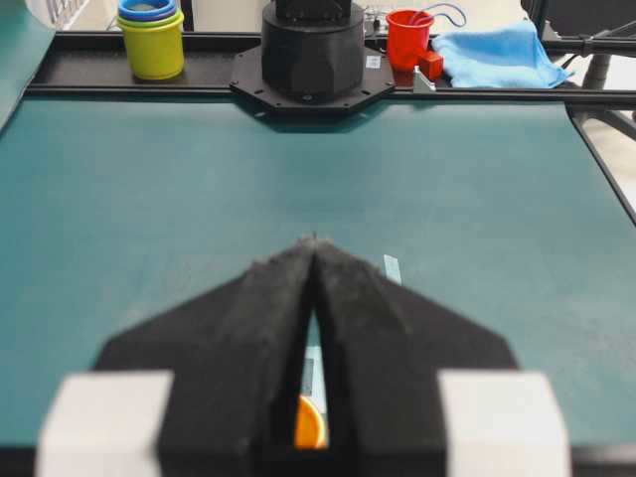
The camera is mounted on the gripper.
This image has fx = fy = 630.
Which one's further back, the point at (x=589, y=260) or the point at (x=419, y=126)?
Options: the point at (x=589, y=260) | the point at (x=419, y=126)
the point at (x=419, y=126)

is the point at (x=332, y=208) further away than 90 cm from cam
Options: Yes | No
No

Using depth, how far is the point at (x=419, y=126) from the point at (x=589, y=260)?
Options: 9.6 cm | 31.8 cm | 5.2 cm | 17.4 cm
31.8 cm

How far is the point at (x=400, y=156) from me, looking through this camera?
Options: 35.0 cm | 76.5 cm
76.5 cm

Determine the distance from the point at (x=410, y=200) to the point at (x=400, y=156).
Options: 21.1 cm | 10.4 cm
10.4 cm

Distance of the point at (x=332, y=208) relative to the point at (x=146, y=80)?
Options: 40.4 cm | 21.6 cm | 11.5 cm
40.4 cm

